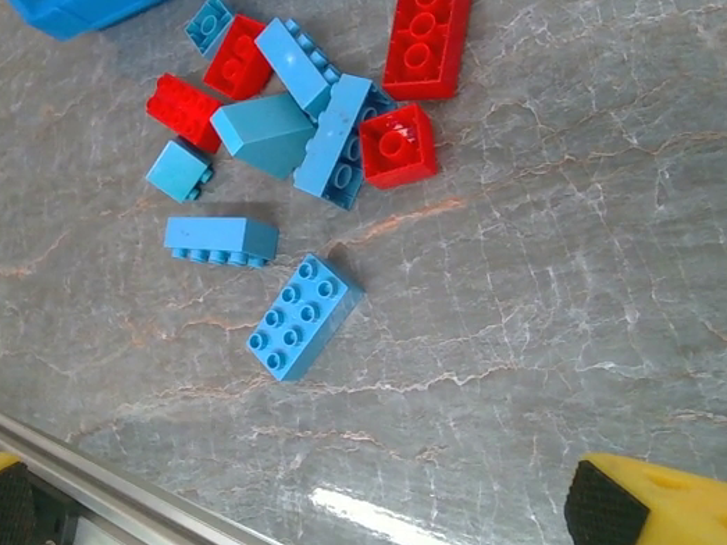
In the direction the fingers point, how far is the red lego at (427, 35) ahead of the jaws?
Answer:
around 22.1cm
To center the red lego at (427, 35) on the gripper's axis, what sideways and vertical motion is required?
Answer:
6.4cm to the right / 6.1cm up
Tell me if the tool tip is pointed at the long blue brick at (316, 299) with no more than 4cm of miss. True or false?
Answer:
false
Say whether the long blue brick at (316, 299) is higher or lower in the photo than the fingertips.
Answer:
higher
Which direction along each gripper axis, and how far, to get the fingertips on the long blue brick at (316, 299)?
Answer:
1.0cm to the right / 6.4cm down / 18.1cm forward
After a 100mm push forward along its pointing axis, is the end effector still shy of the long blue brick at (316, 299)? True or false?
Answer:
true
